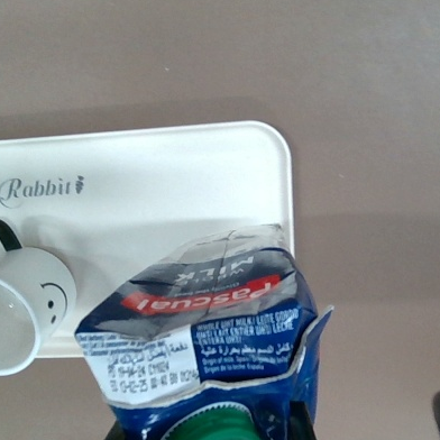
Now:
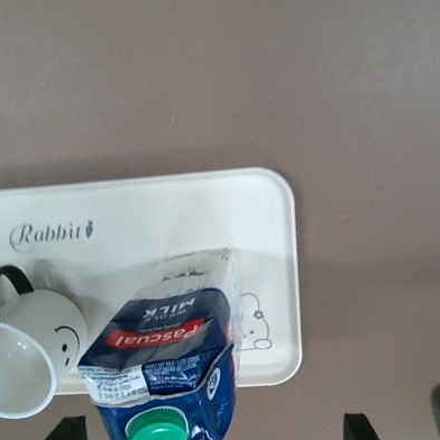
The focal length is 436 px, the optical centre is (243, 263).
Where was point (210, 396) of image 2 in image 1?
moved
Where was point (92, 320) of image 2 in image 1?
[82, 282]
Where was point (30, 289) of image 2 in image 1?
[18, 246]
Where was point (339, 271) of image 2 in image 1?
[337, 233]
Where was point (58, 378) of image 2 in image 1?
[42, 337]
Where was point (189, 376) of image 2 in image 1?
moved
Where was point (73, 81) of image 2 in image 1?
[64, 26]
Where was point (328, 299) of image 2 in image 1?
[324, 263]
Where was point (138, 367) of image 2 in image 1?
moved
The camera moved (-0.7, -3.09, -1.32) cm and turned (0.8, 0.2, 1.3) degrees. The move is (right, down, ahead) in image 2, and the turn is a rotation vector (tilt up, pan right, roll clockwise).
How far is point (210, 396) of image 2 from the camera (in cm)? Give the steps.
Match in image 1: it moved, so can't triangulate
Depth by eye ≈ 23.4 cm
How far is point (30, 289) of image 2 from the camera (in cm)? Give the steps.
Match in image 1: (18, 246)
Lens distortion: small
With the camera's turn undone = (18, 246) rotated by (-0.8, -0.2, -1.3) degrees = (16, 257)
Shift in y = 257 - 289 = -32 px
Pixels from centre = 257 - 263 = -6 px
Depth = (focal length * move down - pixels from centre * move ahead) / shift = (436 * (-3.09) - (-6) * (-1.32)) / (-32) = (-1347.24 - 7.92) / (-32) = -1355.16 / (-32) = 42.3 cm
